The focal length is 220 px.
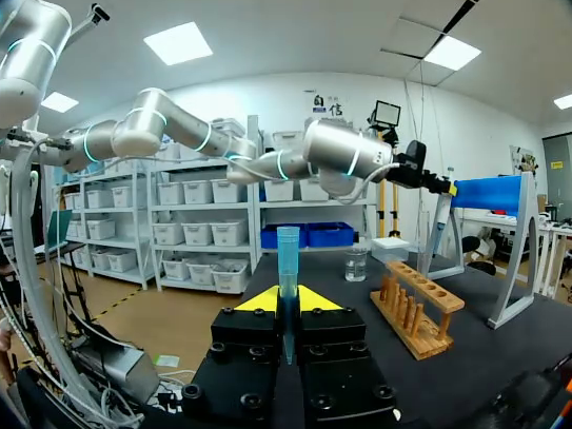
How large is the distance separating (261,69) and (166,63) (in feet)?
3.947

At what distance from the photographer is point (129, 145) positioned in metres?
0.438

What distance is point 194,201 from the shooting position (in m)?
2.130

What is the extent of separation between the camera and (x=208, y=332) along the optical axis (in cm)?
145.8

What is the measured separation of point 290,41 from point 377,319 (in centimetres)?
251.9

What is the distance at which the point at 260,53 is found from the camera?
2.034 meters

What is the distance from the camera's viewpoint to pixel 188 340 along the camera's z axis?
1.320 m

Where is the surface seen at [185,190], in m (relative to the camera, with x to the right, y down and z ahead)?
(-1.033, -0.244, 2.124)

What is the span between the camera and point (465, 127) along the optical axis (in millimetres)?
2383

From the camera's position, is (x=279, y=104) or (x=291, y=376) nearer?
(x=291, y=376)

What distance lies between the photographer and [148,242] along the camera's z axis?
94.16 inches

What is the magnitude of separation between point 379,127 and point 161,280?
2.756 meters

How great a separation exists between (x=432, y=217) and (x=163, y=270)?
3.510 meters

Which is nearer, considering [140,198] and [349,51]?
[349,51]

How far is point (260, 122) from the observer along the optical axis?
2.509 meters

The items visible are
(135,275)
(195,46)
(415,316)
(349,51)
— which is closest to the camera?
(415,316)

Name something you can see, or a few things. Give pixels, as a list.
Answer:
- small blue tube (288, 244)

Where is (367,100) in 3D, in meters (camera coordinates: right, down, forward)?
(1.034, -1.448, 2.439)
